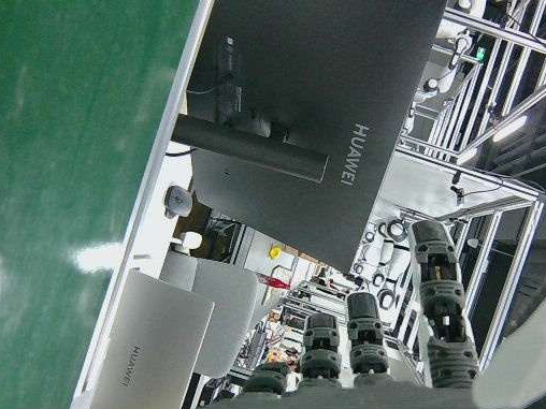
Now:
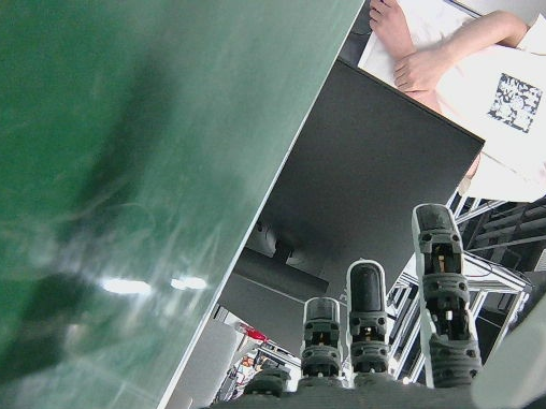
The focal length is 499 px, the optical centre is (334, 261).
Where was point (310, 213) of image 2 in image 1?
[299, 84]
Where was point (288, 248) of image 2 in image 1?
[284, 128]
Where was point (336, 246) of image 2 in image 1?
[330, 116]
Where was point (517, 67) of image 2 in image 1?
out of view
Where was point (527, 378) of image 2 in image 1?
on the gripper
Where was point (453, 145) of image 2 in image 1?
out of view
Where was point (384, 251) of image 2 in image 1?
[377, 111]
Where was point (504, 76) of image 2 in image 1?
out of view
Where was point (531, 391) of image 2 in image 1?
on the gripper
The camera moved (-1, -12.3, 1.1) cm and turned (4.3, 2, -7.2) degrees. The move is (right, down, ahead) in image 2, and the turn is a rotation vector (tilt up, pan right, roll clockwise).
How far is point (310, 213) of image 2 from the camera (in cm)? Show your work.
In image 1: (299, 84)
Lens distortion: small
Corrected for the turn = (299, 84) rotated by (-4.3, -2, 7.2) degrees = (302, 121)
Disparity in y = 121 - 213 = -92 px
Pixels from centre = 121 - 261 = -140 px
Depth = (focal length * move down - pixels from centre * move ahead) / disparity = (499 * (-12.3) - (-140) * 1.1) / (-92) = (-6137.7 - (-154)) / (-92) = -5983.7 / (-92) = 65.0 cm
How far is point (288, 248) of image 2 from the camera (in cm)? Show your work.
In image 1: (284, 128)
Lens distortion: small
Corrected for the turn = (284, 128) rotated by (-4.3, -2, 7.2) degrees = (282, 161)
Disparity in y = 161 - 248 = -87 px
Pixels from centre = 161 - 261 = -100 px
Depth = (focal length * move down - pixels from centre * move ahead) / disparity = (499 * (-12.3) - (-100) * 1.1) / (-87) = (-6137.7 - (-110)) / (-87) = -6027.7 / (-87) = 69.3 cm
